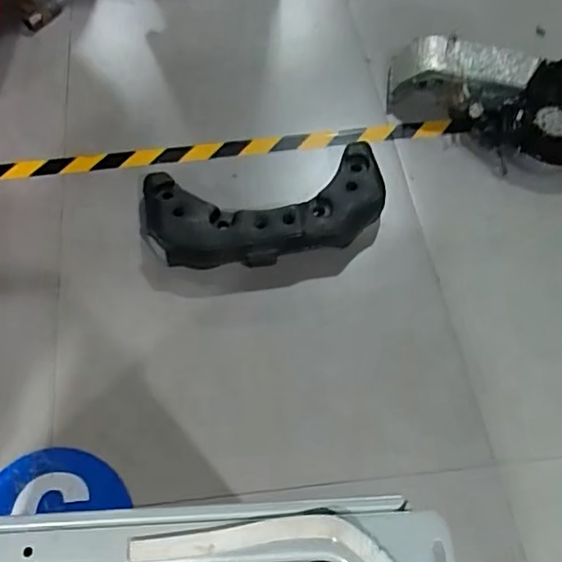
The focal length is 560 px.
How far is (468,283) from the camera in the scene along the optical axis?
121.1 cm

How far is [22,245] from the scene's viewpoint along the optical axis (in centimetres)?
120.4

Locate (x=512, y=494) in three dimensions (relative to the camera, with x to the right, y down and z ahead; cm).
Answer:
(39.7, 36.8, 100.4)

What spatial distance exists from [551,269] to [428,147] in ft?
1.240

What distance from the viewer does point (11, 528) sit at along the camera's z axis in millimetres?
227

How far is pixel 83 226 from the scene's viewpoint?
120.7cm

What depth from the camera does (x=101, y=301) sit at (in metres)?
1.158

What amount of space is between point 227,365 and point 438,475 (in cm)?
43.2

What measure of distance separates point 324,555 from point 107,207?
109.1 centimetres

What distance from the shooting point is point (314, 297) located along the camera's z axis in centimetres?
116.3

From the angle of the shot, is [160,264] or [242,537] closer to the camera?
[242,537]

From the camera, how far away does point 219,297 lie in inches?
45.39

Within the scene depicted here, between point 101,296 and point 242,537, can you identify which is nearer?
point 242,537

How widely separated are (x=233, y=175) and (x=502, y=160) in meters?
0.605

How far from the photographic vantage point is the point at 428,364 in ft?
3.610

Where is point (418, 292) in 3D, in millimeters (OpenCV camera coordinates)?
(282, 23, 1189)

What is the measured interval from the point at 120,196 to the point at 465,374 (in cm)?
80.1

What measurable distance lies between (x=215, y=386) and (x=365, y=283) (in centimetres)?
37.2

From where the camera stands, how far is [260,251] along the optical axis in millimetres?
1164

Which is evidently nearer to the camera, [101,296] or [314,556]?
[314,556]

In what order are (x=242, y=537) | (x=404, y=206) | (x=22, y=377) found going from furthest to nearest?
(x=404, y=206), (x=22, y=377), (x=242, y=537)

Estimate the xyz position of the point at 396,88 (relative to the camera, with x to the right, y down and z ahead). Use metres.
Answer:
(0.273, -0.456, 1.361)

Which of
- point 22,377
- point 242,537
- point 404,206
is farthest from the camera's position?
point 404,206
